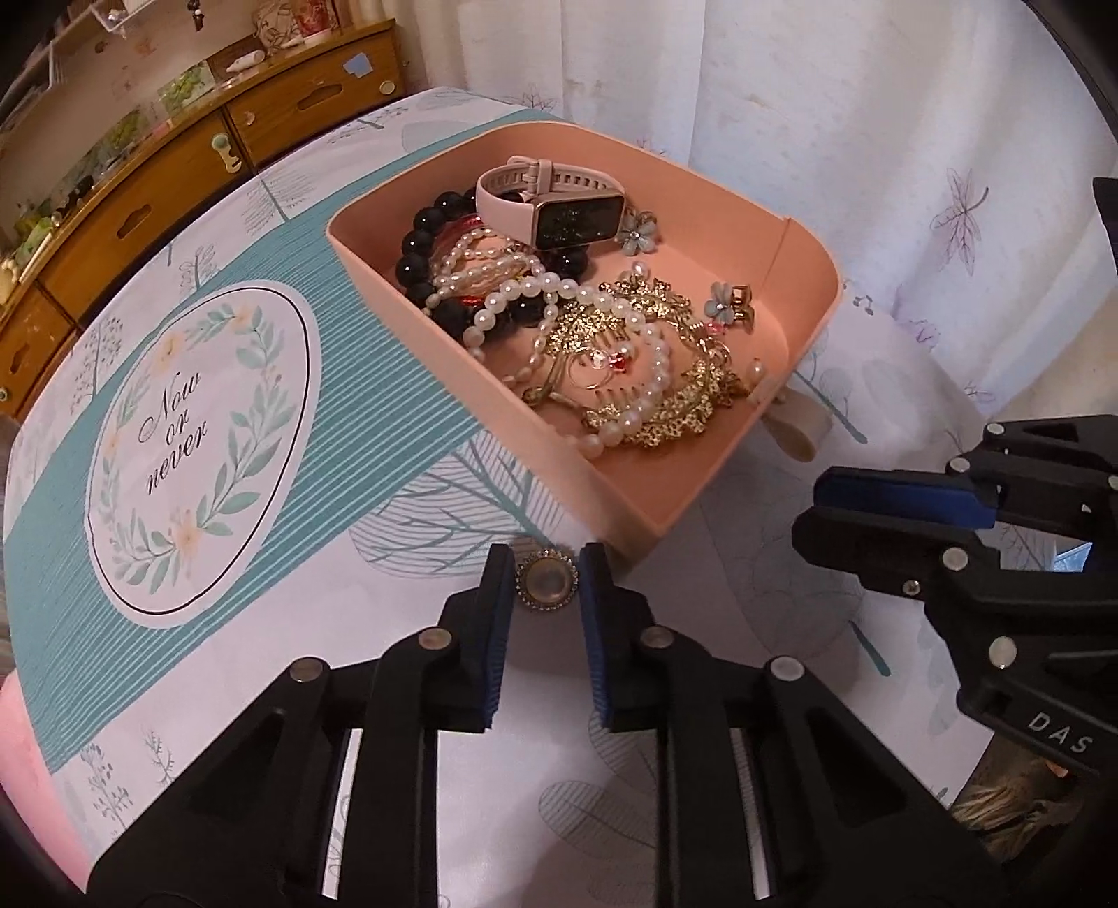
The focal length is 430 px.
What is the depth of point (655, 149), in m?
0.426
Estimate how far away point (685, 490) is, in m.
0.135
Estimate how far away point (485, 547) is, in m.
0.135
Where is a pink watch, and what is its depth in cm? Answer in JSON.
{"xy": [553, 210], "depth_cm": 14.9}
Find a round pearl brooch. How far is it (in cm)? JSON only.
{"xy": [547, 582], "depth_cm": 12.5}
